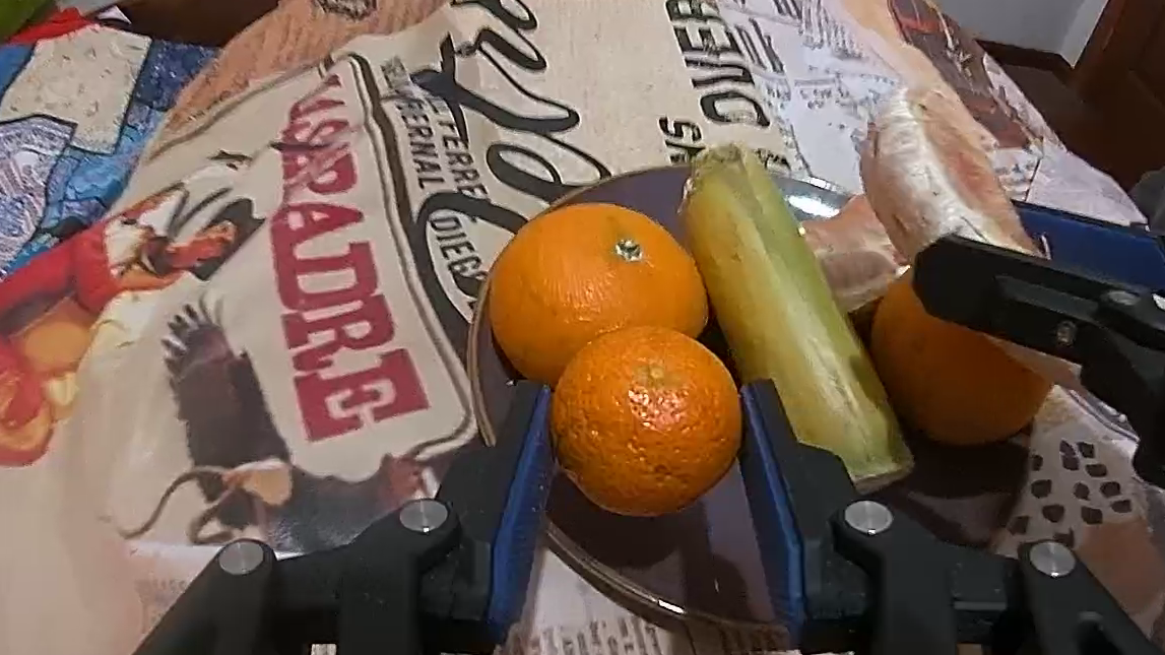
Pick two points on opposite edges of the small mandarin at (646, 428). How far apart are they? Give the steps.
Actual size ≈ 3.6 cm
Edges: (629, 327), (662, 515)
Size in the image = √((662 − 629)² + (515 − 327)²) = 191 px
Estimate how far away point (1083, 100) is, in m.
1.824
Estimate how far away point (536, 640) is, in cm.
13.1
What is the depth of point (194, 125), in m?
0.326
